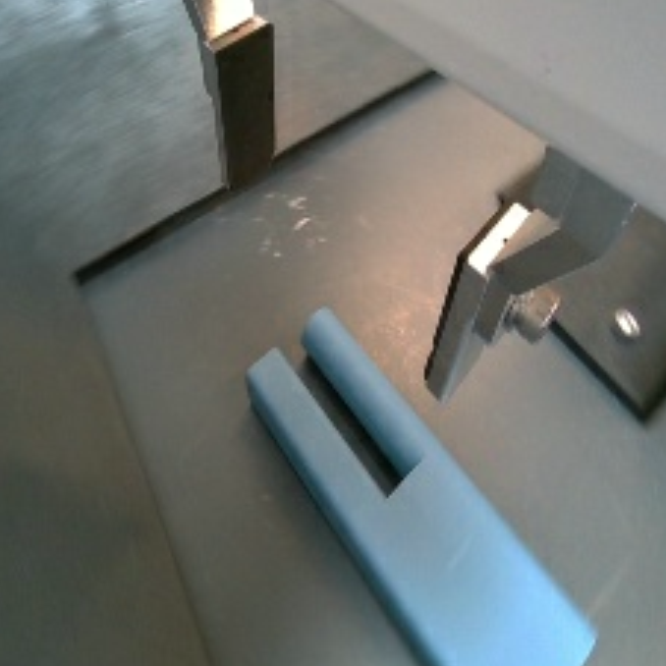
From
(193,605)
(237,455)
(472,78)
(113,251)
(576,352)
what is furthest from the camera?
(113,251)

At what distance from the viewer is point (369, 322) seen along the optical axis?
253 mm

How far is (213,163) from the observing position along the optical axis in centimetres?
28.5

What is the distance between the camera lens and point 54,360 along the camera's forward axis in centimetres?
20.3

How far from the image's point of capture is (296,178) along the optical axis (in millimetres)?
308

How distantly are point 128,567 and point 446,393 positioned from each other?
12.6cm

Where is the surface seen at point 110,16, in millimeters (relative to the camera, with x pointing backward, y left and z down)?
(-260, 128, -137)

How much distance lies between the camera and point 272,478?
210mm

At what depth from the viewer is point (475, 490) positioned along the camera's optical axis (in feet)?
0.624

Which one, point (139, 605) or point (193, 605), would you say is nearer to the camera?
point (139, 605)

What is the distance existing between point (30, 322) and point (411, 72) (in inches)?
11.02

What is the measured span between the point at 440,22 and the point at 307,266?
0.677ft

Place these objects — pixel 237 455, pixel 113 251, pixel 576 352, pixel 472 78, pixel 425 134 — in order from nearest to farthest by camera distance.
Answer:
pixel 472 78, pixel 237 455, pixel 576 352, pixel 113 251, pixel 425 134

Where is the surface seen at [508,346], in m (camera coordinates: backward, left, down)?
(-0.247, -0.092, 0.005)

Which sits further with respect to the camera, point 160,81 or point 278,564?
point 160,81

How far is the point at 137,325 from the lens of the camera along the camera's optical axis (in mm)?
249

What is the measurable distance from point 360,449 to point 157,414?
0.331ft

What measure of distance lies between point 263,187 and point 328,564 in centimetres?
18.8

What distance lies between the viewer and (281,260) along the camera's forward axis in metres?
0.273

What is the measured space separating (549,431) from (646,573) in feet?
0.182

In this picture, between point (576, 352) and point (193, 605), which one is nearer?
point (193, 605)

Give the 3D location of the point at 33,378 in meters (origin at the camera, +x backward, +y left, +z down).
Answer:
(-0.188, 0.127, 0.015)

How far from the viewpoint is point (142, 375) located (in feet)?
0.766
